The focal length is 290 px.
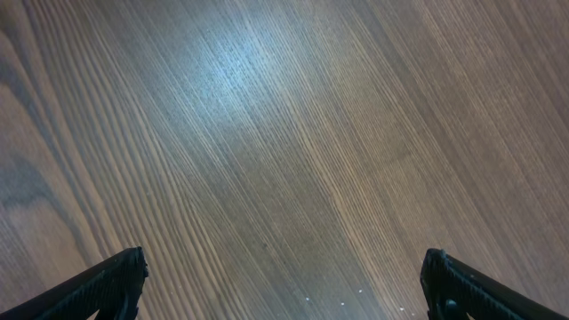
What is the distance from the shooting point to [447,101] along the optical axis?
312mm

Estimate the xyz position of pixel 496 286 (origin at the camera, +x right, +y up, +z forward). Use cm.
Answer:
(5.0, -3.0, 6.7)

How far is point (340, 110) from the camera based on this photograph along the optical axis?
11.80 inches

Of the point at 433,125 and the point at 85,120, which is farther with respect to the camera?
the point at 433,125

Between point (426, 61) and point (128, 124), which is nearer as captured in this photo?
point (128, 124)

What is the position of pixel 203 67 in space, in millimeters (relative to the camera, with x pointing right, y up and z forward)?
(-82, 93, 287)

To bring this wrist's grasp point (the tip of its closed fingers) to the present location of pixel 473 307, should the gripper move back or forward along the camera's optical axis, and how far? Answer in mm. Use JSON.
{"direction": "back", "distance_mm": 25}

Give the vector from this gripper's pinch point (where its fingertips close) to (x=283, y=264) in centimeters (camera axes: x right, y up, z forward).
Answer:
(-0.1, -7.0, 19.3)

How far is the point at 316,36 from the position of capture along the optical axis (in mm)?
300

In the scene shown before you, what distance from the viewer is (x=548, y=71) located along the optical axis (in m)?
0.33

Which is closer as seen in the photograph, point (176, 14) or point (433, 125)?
point (176, 14)

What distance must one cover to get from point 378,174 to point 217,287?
7.79 inches

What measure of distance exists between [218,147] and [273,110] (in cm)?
6.6

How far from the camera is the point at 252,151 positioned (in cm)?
28.9

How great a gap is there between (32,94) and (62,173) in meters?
0.08

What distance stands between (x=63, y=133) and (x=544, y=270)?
0.52 meters

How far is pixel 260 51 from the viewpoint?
0.29 m

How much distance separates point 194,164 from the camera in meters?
0.28

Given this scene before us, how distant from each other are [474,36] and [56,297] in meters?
0.40

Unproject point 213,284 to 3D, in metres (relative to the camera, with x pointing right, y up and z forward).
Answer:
(-0.069, -0.121, 0.281)

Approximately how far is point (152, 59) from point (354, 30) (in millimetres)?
209

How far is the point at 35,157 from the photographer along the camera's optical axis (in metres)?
0.27

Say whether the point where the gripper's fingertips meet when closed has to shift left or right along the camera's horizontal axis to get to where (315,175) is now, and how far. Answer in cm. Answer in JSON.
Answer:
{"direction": "right", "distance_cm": 3.2}

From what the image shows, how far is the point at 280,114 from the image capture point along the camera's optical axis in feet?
0.96

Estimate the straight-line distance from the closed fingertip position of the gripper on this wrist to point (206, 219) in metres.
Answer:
0.20
